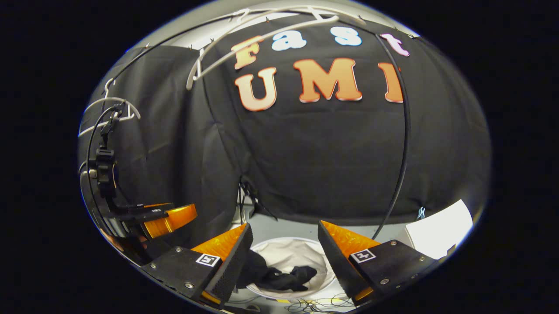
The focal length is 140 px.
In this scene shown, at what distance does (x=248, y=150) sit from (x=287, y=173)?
370 millimetres

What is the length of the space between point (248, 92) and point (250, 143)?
1.436ft

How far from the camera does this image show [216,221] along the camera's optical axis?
0.988 m

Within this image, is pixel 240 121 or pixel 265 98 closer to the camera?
pixel 265 98

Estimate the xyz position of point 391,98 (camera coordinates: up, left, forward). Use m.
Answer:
(0.408, -0.639, 0.541)

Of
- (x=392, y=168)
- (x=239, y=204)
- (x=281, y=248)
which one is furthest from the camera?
(x=239, y=204)

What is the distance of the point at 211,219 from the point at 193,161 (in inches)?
22.47

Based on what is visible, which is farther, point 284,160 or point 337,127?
point 284,160

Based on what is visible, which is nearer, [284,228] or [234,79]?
[234,79]

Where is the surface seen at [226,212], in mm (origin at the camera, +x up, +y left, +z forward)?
(-500, 464, 1049)

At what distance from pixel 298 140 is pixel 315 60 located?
60.5cm

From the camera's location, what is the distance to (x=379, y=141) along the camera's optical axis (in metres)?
0.673

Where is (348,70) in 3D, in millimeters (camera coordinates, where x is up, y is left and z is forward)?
(586, -392, 577)

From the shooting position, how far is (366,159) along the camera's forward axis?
74.3cm

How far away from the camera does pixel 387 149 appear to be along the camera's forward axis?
0.669m

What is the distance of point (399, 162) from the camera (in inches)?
25.93

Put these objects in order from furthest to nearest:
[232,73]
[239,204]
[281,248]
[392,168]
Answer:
[239,204]
[232,73]
[392,168]
[281,248]

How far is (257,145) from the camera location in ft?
3.293

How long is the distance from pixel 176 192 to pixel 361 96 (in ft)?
4.633

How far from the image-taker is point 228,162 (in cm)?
107.8

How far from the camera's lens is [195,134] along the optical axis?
91.0 cm

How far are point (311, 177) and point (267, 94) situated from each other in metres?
0.698

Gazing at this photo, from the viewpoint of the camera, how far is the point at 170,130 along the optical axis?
0.737 meters
